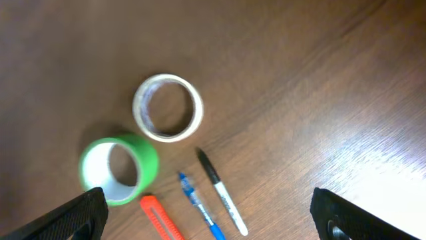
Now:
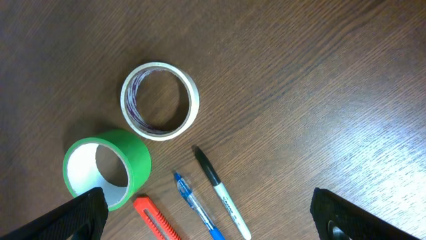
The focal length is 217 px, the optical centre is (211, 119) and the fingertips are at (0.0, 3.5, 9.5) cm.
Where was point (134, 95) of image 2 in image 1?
[145, 103]
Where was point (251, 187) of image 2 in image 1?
[248, 185]
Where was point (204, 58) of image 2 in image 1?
[207, 72]
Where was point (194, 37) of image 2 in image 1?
[199, 54]
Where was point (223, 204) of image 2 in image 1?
[222, 201]
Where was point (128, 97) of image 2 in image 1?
[140, 104]
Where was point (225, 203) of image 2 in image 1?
[224, 200]
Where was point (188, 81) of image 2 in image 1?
[193, 91]
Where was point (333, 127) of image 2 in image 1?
[318, 131]
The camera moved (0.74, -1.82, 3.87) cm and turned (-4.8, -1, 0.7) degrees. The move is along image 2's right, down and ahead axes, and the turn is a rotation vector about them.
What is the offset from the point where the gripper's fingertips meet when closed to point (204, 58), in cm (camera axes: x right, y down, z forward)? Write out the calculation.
Same point in image 1: (207, 72)
Lens distortion: small
Without the rotation = (207, 72) rotated by (4.8, 1, -0.7) degrees = (210, 53)
Shift in x = 210 − 204 = 6 px, too small to triangulate
Depth ≈ 25.8 cm
Right of the camera = (x − centre x) × depth ÷ focal length = (204 − 211) × 25.8 ÷ 217 = -0.8 cm
Down from the camera = (y − centre y) × depth ÷ focal length = (58 − 119) × 25.8 ÷ 217 = -7.3 cm
From the fingertips = (right, down, depth) − fingertips = (-0.8, -7.3, 25.8) − (0.0, 3.5, 9.5) = (-0.8, -10.8, 16.3) cm
Is that point where the fingertips would close? no
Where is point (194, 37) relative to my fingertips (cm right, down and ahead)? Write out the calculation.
Same point in image 1: (199, 54)
Lens distortion: small
Without the rotation = (199, 54) rotated by (4.8, 1, -0.7) degrees = (202, 34)
Shift in x = 202 − 194 = 8 px, too small to triangulate
Depth ≈ 25.6 cm
Right of the camera = (x − centre x) × depth ÷ focal length = (194 − 211) × 25.6 ÷ 217 = -2.0 cm
Down from the camera = (y − centre y) × depth ÷ focal length = (37 − 119) × 25.6 ÷ 217 = -9.7 cm
From the fingertips = (right, down, depth) − fingertips = (-2.0, -9.7, 25.6) − (0.0, 3.5, 9.5) = (-2.0, -13.2, 16.1) cm
Is that point where the fingertips would close? no
